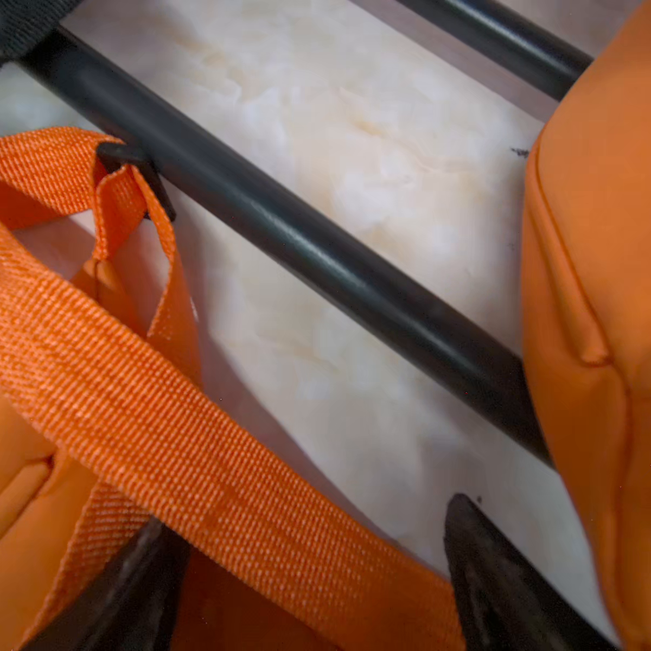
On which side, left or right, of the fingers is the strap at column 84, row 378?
My answer: left.

